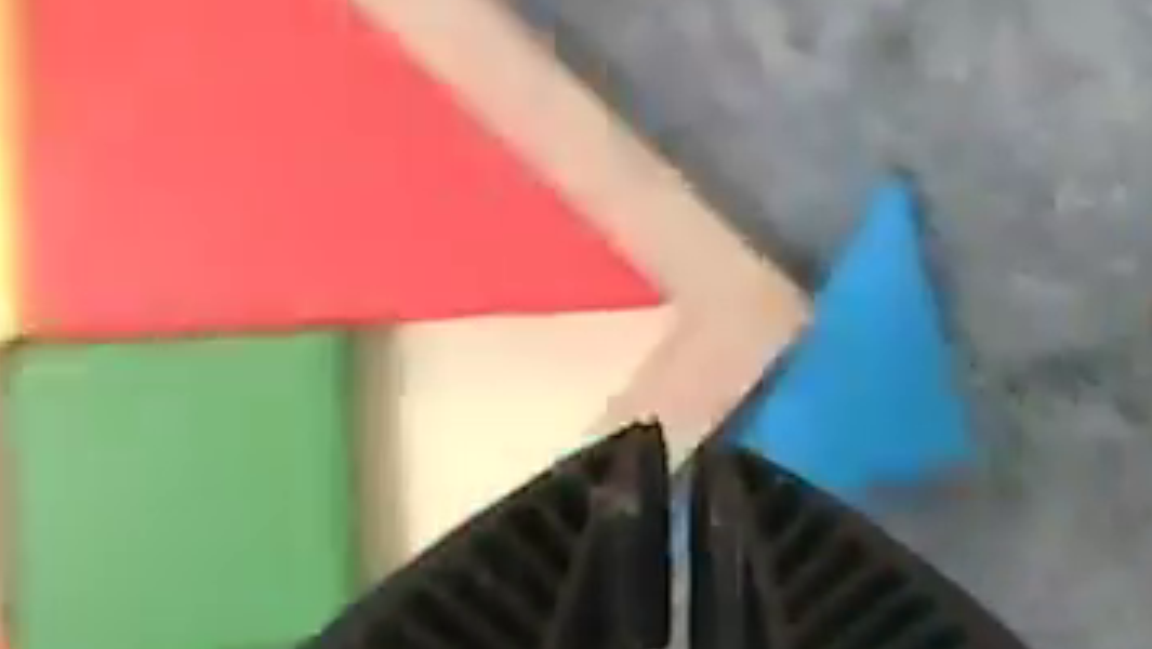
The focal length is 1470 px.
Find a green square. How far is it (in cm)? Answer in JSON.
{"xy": [173, 494], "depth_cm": 15.8}
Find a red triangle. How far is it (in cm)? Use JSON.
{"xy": [248, 111], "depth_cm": 15.8}
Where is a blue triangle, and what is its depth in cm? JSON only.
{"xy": [858, 381], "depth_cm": 17.2}
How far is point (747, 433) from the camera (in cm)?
17.1
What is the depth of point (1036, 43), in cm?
18.1
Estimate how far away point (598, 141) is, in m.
0.165
